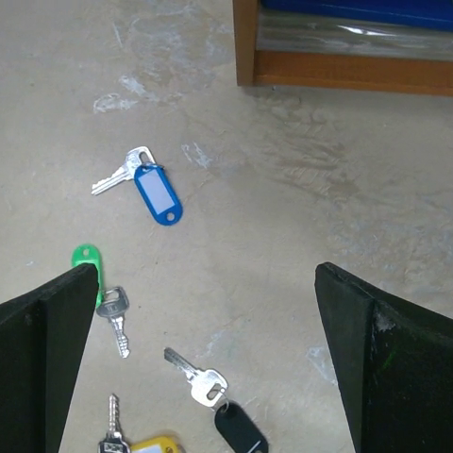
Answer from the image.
Q1. If things can only be pushed leftward in the camera's view, which of the black-tagged key at pixel (238, 429) or the blue tag at pixel (152, 183) should be pushed to widen the gap between them? Answer in JSON.
A1. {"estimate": "the blue tag"}

Q2. Would moving the black-tagged key at pixel (238, 429) a bit to the right, as the camera sees it, bring it sideways closer to the blue tag at pixel (152, 183)? Answer in JSON.
A2. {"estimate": "no"}

Q3. In the unaltered camera image, is the green-tagged key at pixel (85, 254) to the left or right of the gripper? Answer in JSON.
A3. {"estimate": "left"}

Q4. With y measured upward from the image's bottom edge, which of the black-tagged key at pixel (238, 429) or the green-tagged key at pixel (85, 254) comes first when sorting by y descending? Answer in JSON.
A4. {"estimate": "the green-tagged key"}

